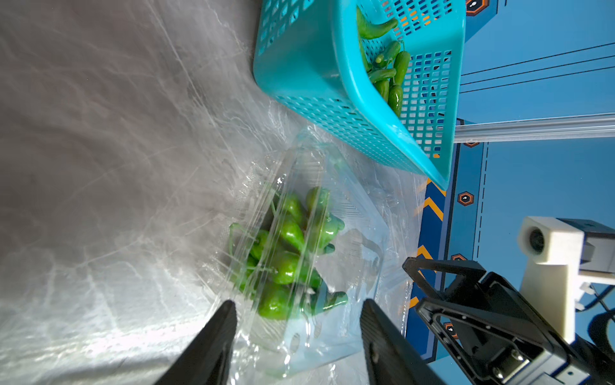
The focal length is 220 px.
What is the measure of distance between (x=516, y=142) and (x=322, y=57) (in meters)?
0.894

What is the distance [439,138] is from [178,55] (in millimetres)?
371

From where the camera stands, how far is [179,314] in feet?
0.471

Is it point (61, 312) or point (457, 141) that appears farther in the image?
point (457, 141)

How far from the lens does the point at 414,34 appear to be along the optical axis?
35.7cm

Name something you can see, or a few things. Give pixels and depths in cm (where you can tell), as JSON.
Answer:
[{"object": "small green peppers", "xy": [289, 267]}, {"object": "teal basket", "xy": [300, 66], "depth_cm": 11.9}]

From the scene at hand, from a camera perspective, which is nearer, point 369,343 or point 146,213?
point 369,343

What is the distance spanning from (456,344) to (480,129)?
0.780 m

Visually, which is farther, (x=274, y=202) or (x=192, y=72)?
(x=274, y=202)

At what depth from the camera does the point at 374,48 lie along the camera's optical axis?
1.099 ft

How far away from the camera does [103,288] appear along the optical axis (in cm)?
11.3

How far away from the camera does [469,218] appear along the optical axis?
70.0 centimetres

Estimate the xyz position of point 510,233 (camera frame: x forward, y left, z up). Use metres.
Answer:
(0.633, -0.618, -0.122)

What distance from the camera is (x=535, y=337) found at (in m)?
0.162

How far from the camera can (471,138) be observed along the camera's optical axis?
741 mm

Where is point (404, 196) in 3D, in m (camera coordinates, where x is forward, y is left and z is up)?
(0.522, -0.250, -0.017)

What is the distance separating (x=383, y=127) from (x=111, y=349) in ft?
0.610

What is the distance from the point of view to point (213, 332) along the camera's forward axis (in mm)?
70
